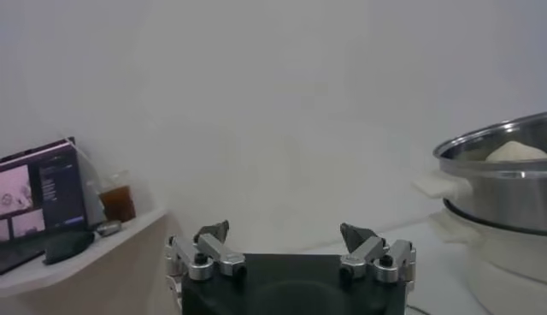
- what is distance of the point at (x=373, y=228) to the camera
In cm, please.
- About 69.0 cm from the camera.
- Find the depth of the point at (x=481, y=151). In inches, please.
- The depth is 16.8 in.
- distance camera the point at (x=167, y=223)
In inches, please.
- It's 29.2 in away.
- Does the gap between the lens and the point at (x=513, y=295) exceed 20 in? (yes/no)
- No
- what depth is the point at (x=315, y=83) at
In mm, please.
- It's about 658 mm away.
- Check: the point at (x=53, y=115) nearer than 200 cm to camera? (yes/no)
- Yes
